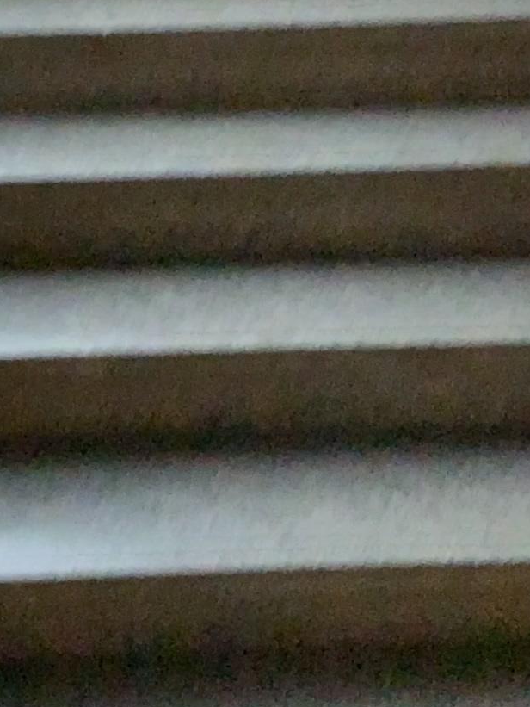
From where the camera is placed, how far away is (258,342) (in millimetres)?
2015

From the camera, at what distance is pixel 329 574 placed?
1.83 m

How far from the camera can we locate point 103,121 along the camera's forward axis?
2.41 m

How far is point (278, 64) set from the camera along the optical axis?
8.08 feet

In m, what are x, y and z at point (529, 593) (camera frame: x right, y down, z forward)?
(0.35, 0.31, 1.86)

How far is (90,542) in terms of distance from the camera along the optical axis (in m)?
1.85

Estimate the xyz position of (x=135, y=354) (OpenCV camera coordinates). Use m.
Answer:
(-0.19, 0.00, 2.01)

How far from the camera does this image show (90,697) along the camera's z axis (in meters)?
1.81

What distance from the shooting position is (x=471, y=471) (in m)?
1.99

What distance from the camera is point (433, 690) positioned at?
1819mm

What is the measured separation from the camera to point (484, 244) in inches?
89.4

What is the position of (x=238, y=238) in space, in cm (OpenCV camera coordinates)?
(-4, -19, 227)
